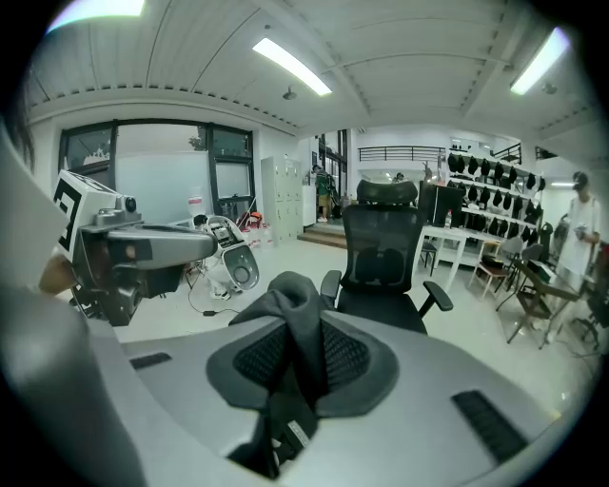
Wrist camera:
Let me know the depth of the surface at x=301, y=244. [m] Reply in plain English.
Along the camera's viewing axis, the surface at x=301, y=244 is 3.115 metres out.

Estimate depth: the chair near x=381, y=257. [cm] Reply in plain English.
The depth of the chair near x=381, y=257 is 85.3 centimetres.

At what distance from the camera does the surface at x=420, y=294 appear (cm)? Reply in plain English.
The surface at x=420, y=294 has a depth from the camera of 136.4 centimetres.

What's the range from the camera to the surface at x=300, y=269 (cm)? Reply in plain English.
Along the camera's viewing axis, the surface at x=300, y=269 is 211.7 centimetres out.

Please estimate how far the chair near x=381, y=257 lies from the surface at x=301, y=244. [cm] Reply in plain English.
The chair near x=381, y=257 and the surface at x=301, y=244 are 233.5 centimetres apart.

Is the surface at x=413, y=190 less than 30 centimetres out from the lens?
Nope.

